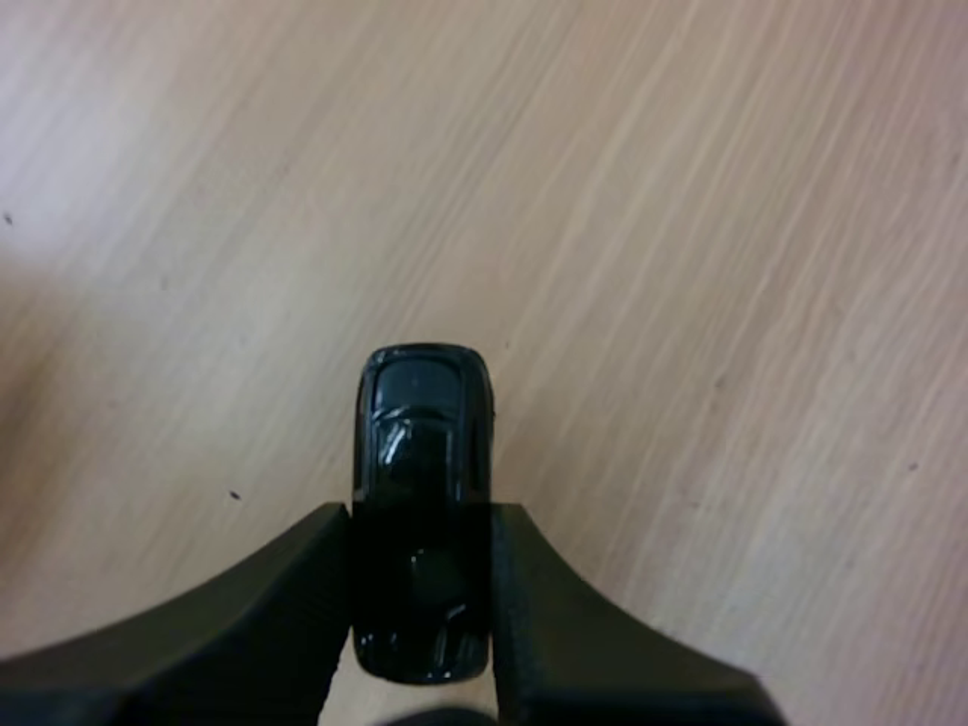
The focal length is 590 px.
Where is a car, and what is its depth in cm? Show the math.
Location: (425, 400)
Opposite edges: (418, 683), (424, 344)
Size in pixels = √((424 − 418)² + (683 − 344)²) = 339 px
Physical size ≈ 6.6 cm
Depth = focal length × physical size ÷ size in pixels = 590 × 6.6 ÷ 339 = 11.5 cm
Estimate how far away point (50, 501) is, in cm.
15.4
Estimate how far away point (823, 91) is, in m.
0.166
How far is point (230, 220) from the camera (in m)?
0.164
